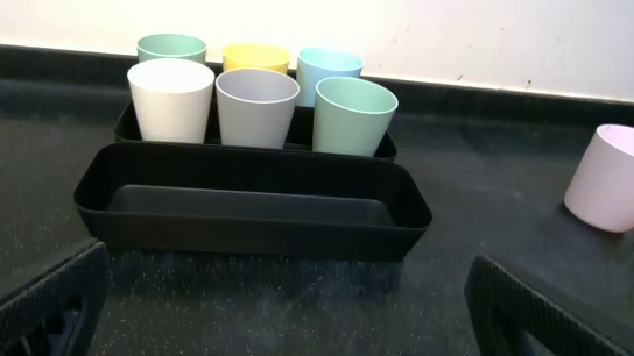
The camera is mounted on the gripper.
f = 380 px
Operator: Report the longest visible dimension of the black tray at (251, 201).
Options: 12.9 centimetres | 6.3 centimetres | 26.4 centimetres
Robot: 26.4 centimetres
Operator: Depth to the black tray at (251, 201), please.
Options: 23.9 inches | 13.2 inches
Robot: 13.2 inches
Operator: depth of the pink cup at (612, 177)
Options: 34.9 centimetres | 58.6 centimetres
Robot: 34.9 centimetres
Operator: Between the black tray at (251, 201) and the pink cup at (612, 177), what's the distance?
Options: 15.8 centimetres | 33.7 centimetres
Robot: 33.7 centimetres
